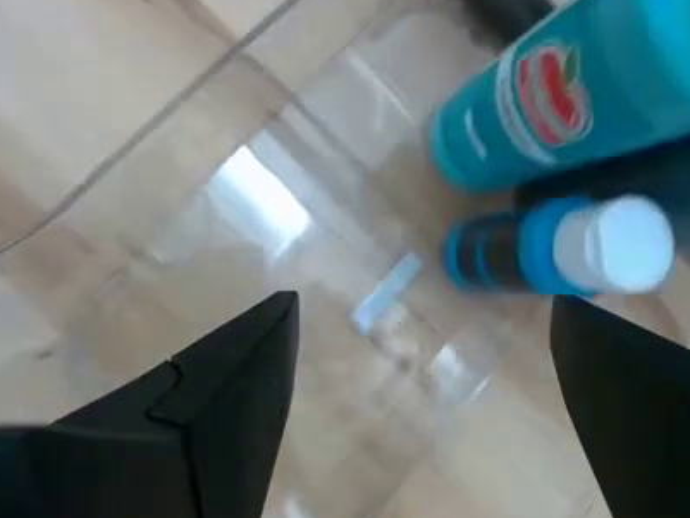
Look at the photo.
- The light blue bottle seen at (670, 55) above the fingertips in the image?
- Yes.
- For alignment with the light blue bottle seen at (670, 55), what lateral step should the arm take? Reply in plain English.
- It's 5 cm right.
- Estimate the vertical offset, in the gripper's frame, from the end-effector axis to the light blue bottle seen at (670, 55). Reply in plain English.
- 5 cm up relative to the gripper axis.
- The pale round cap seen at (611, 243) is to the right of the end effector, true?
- Yes
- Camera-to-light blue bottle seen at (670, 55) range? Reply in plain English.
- Around 12 cm.
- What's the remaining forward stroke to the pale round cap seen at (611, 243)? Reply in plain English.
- Around 5 cm to go.
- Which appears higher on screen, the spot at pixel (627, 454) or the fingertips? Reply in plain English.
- The fingertips are higher in the image.
